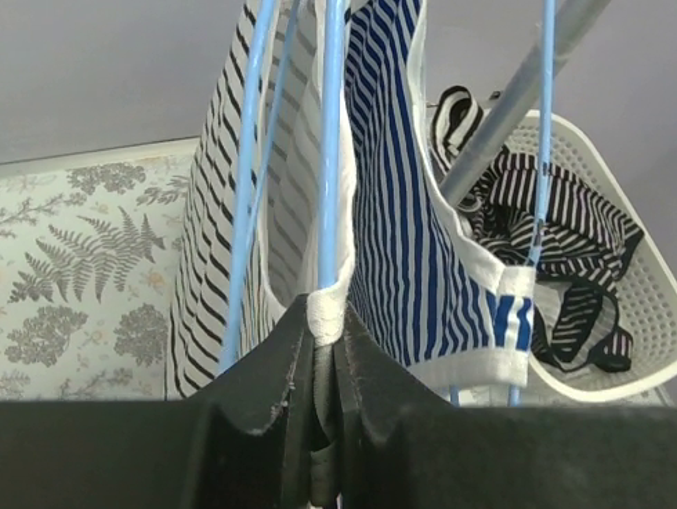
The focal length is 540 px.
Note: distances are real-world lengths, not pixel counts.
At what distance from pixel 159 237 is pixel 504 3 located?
506 millimetres

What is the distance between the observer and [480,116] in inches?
24.93

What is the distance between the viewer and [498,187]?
589mm

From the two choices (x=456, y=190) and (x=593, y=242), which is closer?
(x=456, y=190)

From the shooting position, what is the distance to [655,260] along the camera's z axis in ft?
2.113

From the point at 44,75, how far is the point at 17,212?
14.5cm

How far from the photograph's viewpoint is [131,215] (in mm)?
585

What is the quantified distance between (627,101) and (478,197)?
0.825 ft

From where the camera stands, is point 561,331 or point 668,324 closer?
point 561,331

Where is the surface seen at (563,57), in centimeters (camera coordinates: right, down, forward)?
(13.4, -11.8, 32.2)

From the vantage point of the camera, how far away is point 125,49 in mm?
521

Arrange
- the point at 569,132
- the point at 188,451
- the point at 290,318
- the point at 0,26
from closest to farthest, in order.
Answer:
1. the point at 188,451
2. the point at 290,318
3. the point at 0,26
4. the point at 569,132

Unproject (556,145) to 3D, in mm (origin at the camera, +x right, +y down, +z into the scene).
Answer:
(292, -146, 728)

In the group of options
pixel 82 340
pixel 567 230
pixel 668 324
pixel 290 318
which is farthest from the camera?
pixel 668 324

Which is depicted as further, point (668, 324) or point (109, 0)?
point (668, 324)

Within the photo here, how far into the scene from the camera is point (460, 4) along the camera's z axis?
64.7 centimetres

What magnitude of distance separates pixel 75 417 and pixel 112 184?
61.5cm

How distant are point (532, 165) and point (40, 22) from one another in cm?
50.0

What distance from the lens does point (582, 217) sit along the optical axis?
1.842 ft

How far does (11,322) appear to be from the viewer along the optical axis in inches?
19.91

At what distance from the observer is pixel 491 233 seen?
1.960ft

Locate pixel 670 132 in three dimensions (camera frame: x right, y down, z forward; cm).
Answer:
(39.1, -14.4, 63.6)

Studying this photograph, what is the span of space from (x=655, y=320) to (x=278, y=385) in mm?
681
